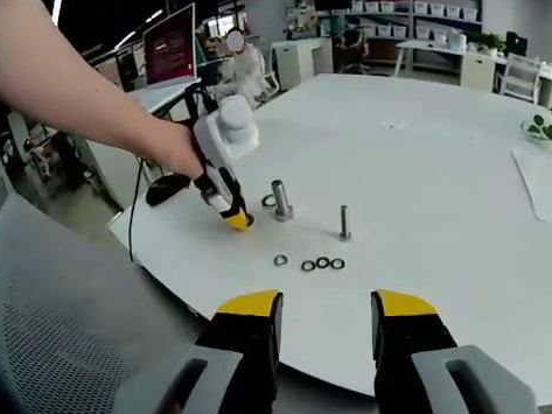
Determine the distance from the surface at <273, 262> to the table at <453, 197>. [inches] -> 12.6 inches.
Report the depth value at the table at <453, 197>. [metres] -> 0.343 metres.
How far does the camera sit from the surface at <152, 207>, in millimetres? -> 519 millimetres.
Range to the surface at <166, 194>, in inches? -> 20.6 inches.
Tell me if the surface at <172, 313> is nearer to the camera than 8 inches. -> No.
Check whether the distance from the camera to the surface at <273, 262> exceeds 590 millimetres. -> No.
